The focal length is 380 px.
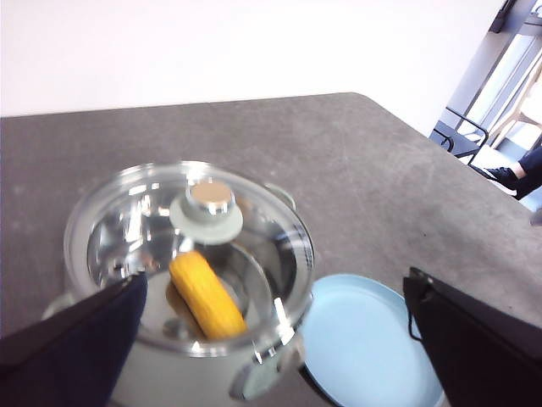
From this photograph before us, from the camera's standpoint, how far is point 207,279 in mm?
425

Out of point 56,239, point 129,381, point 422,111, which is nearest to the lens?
point 129,381

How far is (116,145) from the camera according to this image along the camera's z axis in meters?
0.688

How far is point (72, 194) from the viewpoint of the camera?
57.1cm

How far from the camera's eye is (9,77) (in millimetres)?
636

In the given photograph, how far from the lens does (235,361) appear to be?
1.042ft

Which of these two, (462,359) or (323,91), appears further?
(323,91)

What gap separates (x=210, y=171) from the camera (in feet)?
1.530

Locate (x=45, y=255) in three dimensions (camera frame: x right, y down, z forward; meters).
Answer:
(-0.289, 0.064, 0.481)

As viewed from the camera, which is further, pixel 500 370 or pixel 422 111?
pixel 422 111

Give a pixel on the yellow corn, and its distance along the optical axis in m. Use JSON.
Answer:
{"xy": [207, 295], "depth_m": 0.412}

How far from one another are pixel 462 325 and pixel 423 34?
1.350 m

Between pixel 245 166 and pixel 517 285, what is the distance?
0.536m

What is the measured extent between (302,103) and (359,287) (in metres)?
0.625

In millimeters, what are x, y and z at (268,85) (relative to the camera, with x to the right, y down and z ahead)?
(-22, -309, 1000)

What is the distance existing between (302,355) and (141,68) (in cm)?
64.4

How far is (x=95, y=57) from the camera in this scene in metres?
0.698

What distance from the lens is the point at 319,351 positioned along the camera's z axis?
472mm
